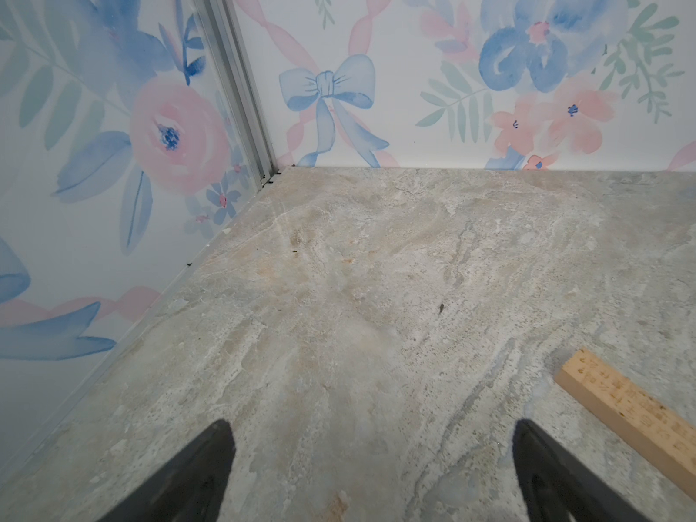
1. how far to the small natural-wood block @ (672, 444) from gripper tips in each direction
(in centimeters) No need to be exact.
15 right, 5 down, 3 forward
